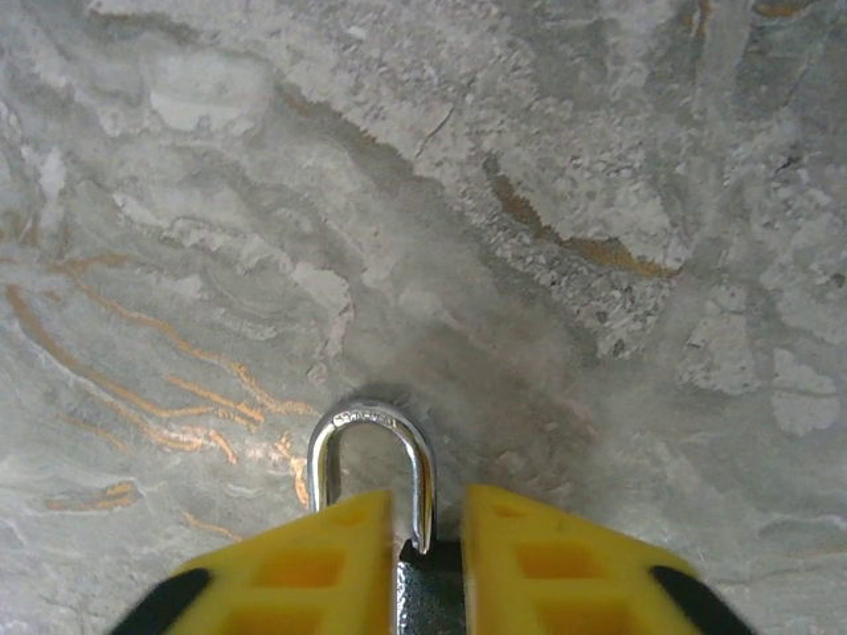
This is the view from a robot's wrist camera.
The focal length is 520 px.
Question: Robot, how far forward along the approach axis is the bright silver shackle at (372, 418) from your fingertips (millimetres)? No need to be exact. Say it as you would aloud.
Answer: Fifteen millimetres

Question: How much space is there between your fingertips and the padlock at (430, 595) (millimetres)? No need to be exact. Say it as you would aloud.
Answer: Twenty-four millimetres

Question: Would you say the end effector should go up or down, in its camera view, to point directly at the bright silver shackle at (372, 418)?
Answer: Up

